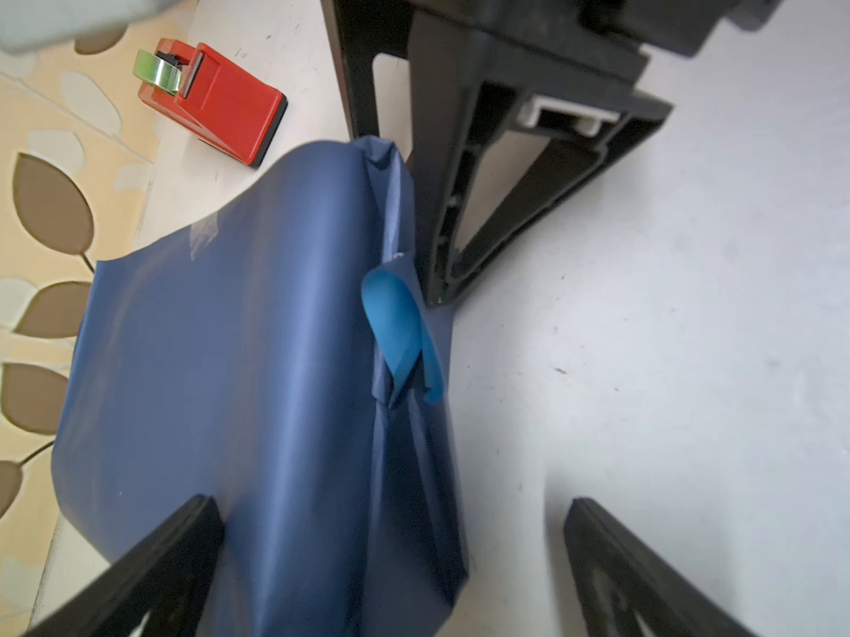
Prompt: The red tape dispenser, left of the hand or right of it?
Response: Left.

Prompt: Would the red tape dispenser remain out ahead of the end effector after it moves 40cm forward?
Response: No.

Prompt: Looking at the wrist feed, should the fingers be moved up or down to point at the red tape dispenser?
Response: Up.

